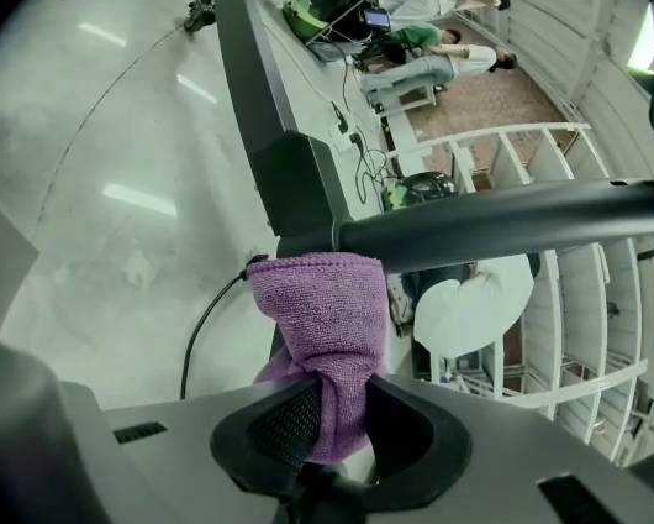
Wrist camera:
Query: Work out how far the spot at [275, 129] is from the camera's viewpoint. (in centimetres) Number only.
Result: 14.4
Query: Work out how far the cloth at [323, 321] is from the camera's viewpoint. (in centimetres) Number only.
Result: 9.0
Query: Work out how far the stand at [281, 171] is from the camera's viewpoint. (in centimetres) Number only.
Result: 15.1
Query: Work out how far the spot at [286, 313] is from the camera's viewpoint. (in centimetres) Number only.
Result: 9.0
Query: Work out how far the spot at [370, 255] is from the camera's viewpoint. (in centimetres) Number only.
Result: 13.2
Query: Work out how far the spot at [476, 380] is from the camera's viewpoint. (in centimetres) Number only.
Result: 111.2
